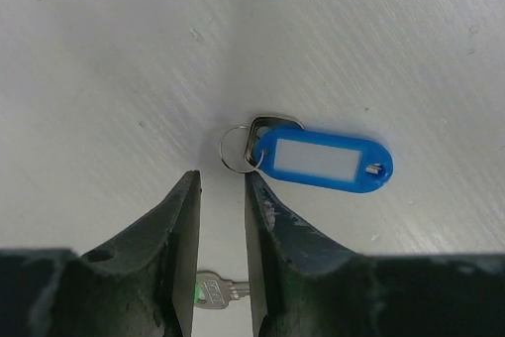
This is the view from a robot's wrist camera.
| the blue tag seen at (338,163) estimated length | 50 millimeters |
| depth to the blue tag seen at (338,163) | 140 millimeters |
